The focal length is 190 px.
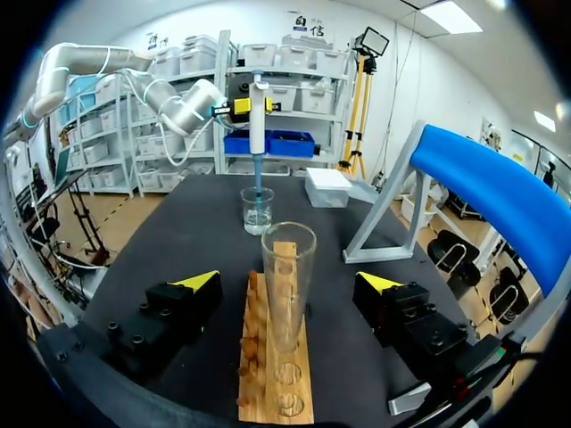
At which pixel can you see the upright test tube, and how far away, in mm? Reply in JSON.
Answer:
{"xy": [287, 308], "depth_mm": 81}

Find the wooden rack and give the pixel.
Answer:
(272, 387)

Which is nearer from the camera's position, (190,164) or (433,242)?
(433,242)

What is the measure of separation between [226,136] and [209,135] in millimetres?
218

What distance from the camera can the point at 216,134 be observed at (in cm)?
160.0

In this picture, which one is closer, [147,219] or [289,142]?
[147,219]

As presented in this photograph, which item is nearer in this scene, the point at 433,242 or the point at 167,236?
the point at 167,236

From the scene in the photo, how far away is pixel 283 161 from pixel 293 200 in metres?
1.715

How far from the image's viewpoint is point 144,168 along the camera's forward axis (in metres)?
1.809

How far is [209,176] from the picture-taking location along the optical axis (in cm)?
63.1

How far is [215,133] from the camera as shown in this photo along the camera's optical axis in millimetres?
1592

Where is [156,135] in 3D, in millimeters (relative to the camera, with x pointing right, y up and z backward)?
(-1373, 749, -1485)

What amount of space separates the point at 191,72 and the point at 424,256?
6.810 ft

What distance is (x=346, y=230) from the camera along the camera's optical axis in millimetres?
421

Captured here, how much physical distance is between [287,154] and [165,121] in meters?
1.354

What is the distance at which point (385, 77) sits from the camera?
1723 mm

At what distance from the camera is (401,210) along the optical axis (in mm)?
2003

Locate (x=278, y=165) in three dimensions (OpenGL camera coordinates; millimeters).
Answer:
(-123, 498, -2142)

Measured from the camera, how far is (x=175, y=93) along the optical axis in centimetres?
42.1
